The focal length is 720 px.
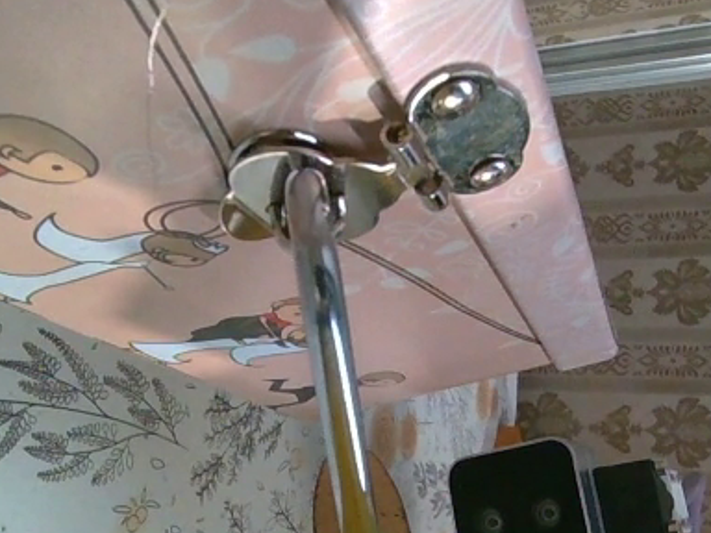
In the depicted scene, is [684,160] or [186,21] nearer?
[186,21]

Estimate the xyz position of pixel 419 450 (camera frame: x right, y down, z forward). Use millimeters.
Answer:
(39, 112, 431)

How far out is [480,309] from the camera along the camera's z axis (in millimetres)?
137

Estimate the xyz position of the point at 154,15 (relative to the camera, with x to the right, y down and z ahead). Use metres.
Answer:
(-0.018, -0.023, 0.068)

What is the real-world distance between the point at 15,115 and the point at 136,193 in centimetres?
1.9

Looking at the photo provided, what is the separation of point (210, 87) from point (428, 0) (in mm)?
25

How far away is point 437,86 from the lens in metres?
0.073

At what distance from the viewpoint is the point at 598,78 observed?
809 millimetres

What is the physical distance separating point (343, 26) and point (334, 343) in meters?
0.033

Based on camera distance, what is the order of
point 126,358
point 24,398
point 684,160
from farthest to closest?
1. point 684,160
2. point 126,358
3. point 24,398

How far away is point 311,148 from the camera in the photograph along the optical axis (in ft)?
0.267

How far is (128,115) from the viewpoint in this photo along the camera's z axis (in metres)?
0.082

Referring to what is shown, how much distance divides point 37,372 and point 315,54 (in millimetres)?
135

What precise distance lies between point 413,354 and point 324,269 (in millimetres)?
83

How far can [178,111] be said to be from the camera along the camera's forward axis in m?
0.081

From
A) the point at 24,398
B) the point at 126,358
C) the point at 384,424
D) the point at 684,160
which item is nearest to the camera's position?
the point at 24,398

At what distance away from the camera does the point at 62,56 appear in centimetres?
7.4

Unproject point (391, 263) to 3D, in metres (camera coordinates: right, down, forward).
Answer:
(0.006, 0.000, 0.116)

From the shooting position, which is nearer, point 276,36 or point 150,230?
point 276,36

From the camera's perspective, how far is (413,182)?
87mm

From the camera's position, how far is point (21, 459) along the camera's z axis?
168mm

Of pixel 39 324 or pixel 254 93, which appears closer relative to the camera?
pixel 254 93

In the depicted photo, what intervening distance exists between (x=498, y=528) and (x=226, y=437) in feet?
0.319
